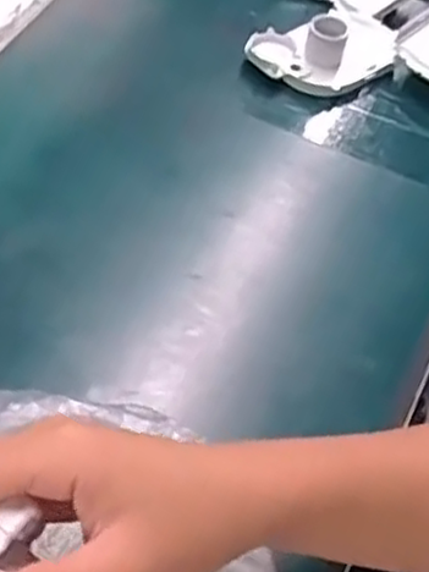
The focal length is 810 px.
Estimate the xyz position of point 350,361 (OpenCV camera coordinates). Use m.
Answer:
(0.074, 0.042, 0.462)

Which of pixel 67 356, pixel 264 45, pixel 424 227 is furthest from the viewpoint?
pixel 264 45

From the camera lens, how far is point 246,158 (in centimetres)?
53.8

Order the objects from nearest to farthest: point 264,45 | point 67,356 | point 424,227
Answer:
point 67,356
point 424,227
point 264,45

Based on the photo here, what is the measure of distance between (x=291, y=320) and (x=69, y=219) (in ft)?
0.484

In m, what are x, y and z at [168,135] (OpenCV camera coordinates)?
(-0.032, -0.101, 0.545)

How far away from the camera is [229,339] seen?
45.6cm

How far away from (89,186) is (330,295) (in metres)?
0.162

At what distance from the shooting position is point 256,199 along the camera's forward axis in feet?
1.699

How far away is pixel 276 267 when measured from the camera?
1.599 feet

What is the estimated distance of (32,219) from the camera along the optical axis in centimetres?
48.8

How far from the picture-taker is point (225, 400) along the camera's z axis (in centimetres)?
43.6

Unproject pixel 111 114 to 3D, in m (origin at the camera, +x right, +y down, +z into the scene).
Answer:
(-0.070, -0.116, 0.550)

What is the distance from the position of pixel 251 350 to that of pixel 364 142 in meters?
0.183

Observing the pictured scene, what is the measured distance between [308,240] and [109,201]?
0.124 metres

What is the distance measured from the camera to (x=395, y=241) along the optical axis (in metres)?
0.512

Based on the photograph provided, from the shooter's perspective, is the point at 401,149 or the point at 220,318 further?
the point at 401,149

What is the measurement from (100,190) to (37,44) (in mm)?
148

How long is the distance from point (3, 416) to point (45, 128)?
0.230 m

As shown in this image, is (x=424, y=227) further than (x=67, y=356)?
Yes

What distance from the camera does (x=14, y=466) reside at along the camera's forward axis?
250mm
